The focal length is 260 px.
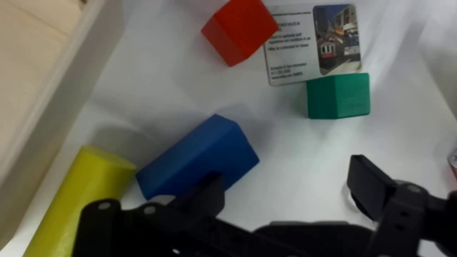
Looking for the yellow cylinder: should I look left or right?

left

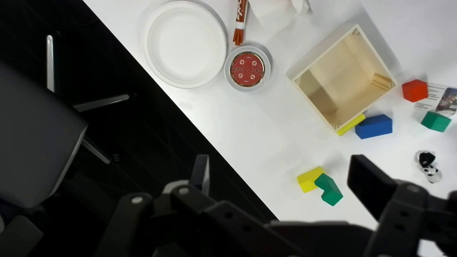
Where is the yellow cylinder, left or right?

right

